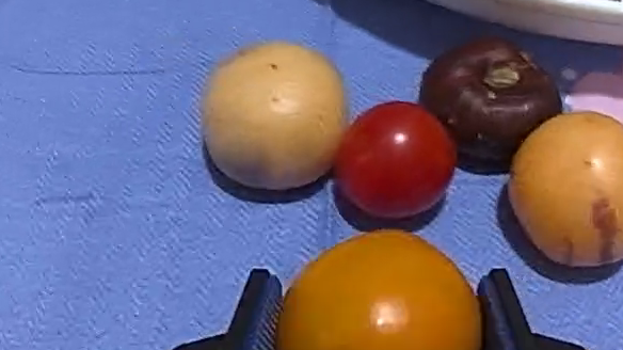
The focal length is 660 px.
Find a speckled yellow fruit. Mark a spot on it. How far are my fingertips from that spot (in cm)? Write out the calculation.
Where the fingertips would meet: pixel (374, 300), depth ≈ 13.1 cm
Speckled yellow fruit: pixel (581, 187), depth ≈ 15.4 cm
Ahead = object depth − fingertip depth = 15.4 − 13.1 = 2.3 cm
Right of the fingertips ≈ 5.0 cm
Down from the fingertips ≈ -2.1 cm
Distance = √(ahead² + right² + down²) = √(2.3² + 5.0² + (-2.1)²) = 5.9 cm
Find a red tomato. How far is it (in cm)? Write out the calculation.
Position in the image: (395, 160)
Opposite edges: (342, 141), (450, 183)
Span in pixels = √((450 − 342)² + (183 − 141)²) = 116 px
Physical span ≈ 2.9 cm
Depth = focal length × physical span ÷ span in pixels = 660 × 2.9 ÷ 116 = 16.5 cm
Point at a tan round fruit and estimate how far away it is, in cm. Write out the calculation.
Position in the image: (272, 114)
Opposite edges: (274, 41), (274, 193)
Span in pixels = 193 − 41 = 152 px
Physical span ≈ 4.1 cm
Depth = focal length × physical span ÷ span in pixels = 660 × 4.1 ÷ 152 = 17.8 cm
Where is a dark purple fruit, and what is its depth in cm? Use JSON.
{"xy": [491, 98], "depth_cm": 18.1}
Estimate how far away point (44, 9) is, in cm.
23.7
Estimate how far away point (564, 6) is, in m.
0.187
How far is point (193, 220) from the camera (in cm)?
17.2
